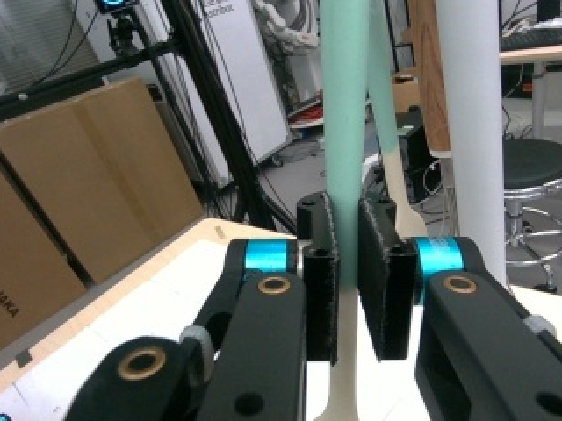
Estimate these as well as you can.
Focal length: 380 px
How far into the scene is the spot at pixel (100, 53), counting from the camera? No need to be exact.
It's 2.4 m away.

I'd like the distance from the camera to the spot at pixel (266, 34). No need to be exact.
Somewhere near 2.7 m.

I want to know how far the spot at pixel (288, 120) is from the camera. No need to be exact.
3.0 m from the camera.

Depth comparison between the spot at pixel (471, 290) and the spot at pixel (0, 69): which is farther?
That would be the spot at pixel (0, 69).

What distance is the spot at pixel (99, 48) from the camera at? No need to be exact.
It's 2.4 m away.

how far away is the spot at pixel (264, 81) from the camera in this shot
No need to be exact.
Somewhere near 2.5 m.

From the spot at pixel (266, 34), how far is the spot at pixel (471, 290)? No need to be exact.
The distance is about 2.9 m.

